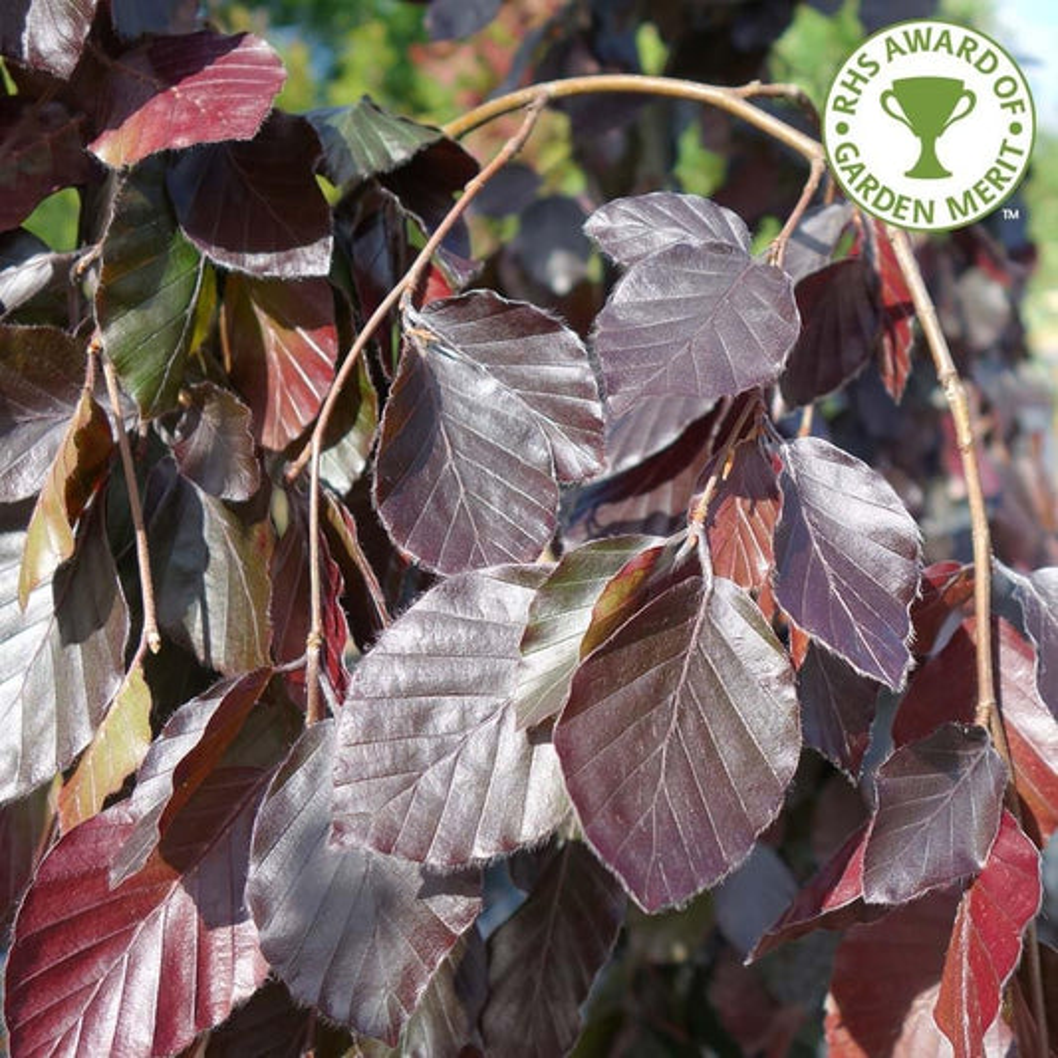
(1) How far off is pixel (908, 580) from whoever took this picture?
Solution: 47.9 cm
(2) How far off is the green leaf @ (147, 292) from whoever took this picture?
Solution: 52.7 cm
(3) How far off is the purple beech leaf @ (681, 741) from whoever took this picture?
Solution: 45.2 cm
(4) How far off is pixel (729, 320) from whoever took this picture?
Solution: 48.1 cm
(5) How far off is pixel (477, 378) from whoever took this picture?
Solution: 50.6 cm
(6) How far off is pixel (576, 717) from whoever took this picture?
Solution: 44.3 cm
